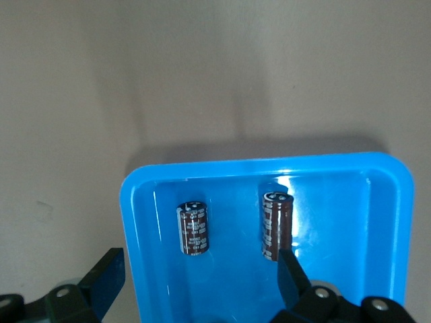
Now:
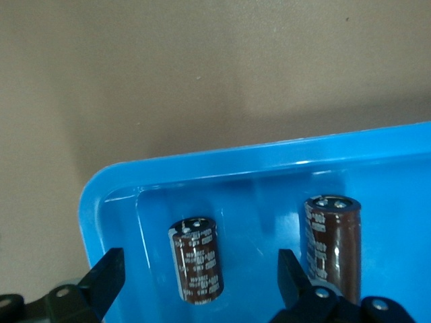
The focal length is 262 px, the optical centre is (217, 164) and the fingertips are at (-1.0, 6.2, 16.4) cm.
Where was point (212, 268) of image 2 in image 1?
[203, 233]
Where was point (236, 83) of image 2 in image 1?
[225, 118]
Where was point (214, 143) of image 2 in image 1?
[208, 155]
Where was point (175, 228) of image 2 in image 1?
[181, 207]
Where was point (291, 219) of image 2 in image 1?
[254, 205]
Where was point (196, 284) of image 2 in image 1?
[192, 242]
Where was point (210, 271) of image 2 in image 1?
[201, 235]
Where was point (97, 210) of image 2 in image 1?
[133, 193]
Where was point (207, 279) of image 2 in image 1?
[199, 239]
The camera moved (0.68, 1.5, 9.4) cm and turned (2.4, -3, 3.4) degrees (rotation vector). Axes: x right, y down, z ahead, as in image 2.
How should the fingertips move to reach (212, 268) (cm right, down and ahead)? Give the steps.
In image 1: (203, 233)
Lens distortion: small
Without the rotation = (203, 233) rotated by (-2.4, 3, -3.4) degrees = (221, 245)
Parallax in y = 245 - 268 = -23 px
Pixels from centre = 245 - 164 = 81 px
Depth = (focal length * move down - pixels from centre * move ahead) / parallax = (262 * 1.5 - 81 * 9.4) / (-23) = (393 - 761.4) / (-23) = -368.4 / (-23) = 16.0 cm
Right of the camera = (x - centre x) * depth / focal length = (212 - 217) * 16.0 / 262 = -0.3 cm
Down from the camera = (y - centre y) * depth / focal length = (268 - 164) * 16.0 / 262 = 6.4 cm
From the fingertips = (right, down, depth) - fingertips = (-0.3, 6.4, 16.0) - (-1.0, 6.2, 16.4) = (0.7, 0.2, -0.4) cm
Would closing now pinch that exact spot? yes
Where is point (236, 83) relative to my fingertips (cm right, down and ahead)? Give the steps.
In image 1: (225, 118)
Lens distortion: small
Without the rotation = (225, 118) rotated by (-2.4, 3, -3.4) degrees = (236, 128)
Parallax in y = 128 - 83 = 45 px
Pixels from centre = 128 - 164 = -36 px
Depth = (focal length * move down - pixels from centre * move ahead) / parallax = (262 * 1.5 - (-36) * 9.4) / 45 = (393 - (-338.4)) / 45 = 731.4 / 45 = 16.3 cm
Right of the camera = (x - centre x) * depth / focal length = (236 - 217) * 16.3 / 262 = 1.2 cm
Down from the camera = (y - centre y) * depth / focal length = (83 - 164) * 16.3 / 262 = -5.0 cm
From the fingertips = (right, down, depth) - fingertips = (1.2, -5.0, 16.3) - (-1.0, 6.2, 16.4) = (2.2, -11.2, -0.1) cm
Would closing now pinch that exact spot? no
